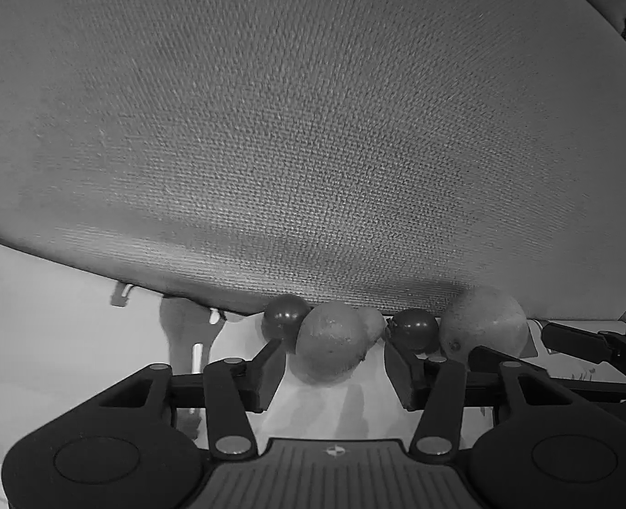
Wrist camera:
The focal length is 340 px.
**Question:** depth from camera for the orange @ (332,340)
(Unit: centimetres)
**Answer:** 18.3 centimetres

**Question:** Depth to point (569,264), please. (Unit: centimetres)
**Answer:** 24.4 centimetres

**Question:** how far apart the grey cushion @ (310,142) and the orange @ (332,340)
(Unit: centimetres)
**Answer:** 10.5 centimetres

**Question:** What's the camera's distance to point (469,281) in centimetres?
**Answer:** 23.6 centimetres

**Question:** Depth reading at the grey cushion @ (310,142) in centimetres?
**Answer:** 16.9 centimetres

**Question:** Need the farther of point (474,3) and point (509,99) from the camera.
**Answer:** point (509,99)

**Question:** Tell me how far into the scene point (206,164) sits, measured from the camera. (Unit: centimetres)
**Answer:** 16.8 centimetres

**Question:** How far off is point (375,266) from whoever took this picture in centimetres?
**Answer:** 21.7 centimetres

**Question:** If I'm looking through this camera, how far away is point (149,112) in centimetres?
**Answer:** 14.9 centimetres

